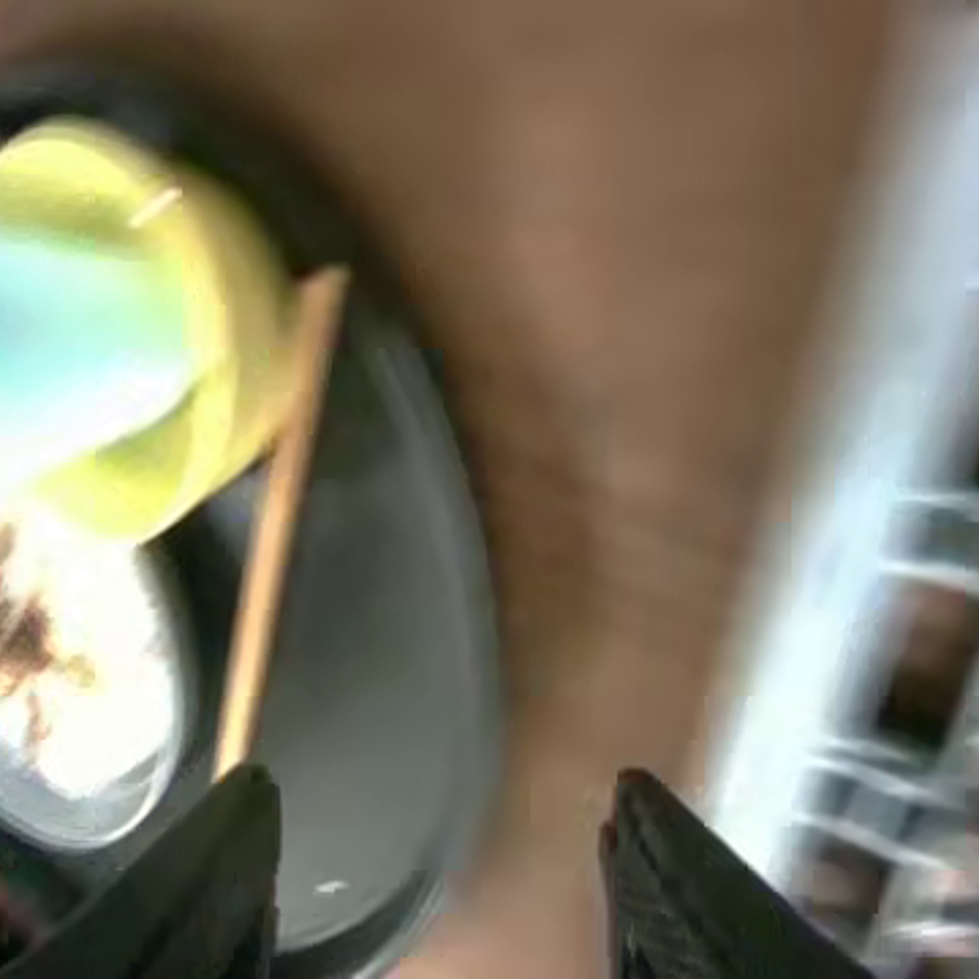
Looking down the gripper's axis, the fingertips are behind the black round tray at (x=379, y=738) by 16.0 centimetres.
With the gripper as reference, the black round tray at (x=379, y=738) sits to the left.
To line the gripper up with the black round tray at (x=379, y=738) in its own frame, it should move 2.0 centimetres left and 12.6 centimetres down.
